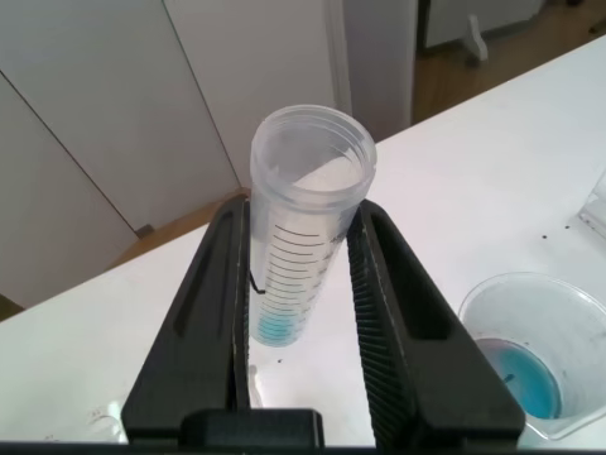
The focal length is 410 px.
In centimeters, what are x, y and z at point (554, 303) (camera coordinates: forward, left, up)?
(24.9, -14.3, -4.4)

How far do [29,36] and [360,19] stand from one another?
0.79 m

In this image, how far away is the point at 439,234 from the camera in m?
0.39

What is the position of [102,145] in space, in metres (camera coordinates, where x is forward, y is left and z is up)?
(1.075, 0.556, 0.227)

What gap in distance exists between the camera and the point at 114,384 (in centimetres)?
34.5

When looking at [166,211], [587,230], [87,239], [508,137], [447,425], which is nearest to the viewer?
[447,425]

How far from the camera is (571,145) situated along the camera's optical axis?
0.42 metres

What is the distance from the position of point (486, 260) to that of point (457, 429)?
0.33m

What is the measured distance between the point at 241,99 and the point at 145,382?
110.1 cm

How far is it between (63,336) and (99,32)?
0.79m

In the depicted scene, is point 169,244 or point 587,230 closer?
point 587,230

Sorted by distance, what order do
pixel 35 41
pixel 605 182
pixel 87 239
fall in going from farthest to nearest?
pixel 87 239 > pixel 35 41 > pixel 605 182

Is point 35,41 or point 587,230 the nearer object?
point 587,230

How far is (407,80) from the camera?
1.19 m

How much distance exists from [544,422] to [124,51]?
1048mm

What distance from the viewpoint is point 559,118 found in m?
0.45

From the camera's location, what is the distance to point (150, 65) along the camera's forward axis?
995mm

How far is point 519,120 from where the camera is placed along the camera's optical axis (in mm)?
451

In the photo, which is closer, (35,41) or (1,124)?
(35,41)

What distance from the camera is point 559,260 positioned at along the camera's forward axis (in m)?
0.36

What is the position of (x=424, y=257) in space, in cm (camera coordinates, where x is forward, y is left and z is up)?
(37.6, -10.7, -2.6)

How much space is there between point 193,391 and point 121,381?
331 mm

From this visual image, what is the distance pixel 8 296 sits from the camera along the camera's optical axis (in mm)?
1116
